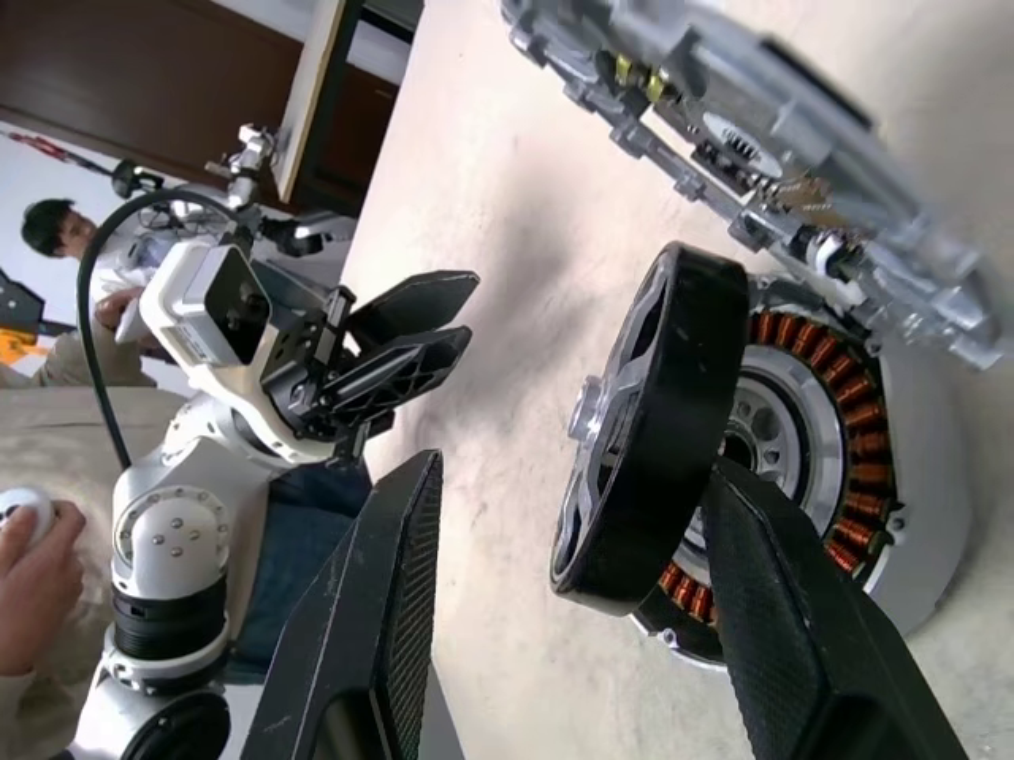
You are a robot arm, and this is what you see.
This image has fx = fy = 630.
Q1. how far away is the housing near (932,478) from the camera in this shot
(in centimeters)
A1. 12 cm from the camera.

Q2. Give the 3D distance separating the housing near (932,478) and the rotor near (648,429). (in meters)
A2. It comes to 0.07 m.

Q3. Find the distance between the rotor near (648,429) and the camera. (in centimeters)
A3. 9 cm, roughly.

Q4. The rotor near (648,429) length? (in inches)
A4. Roughly 2 in at its longest.

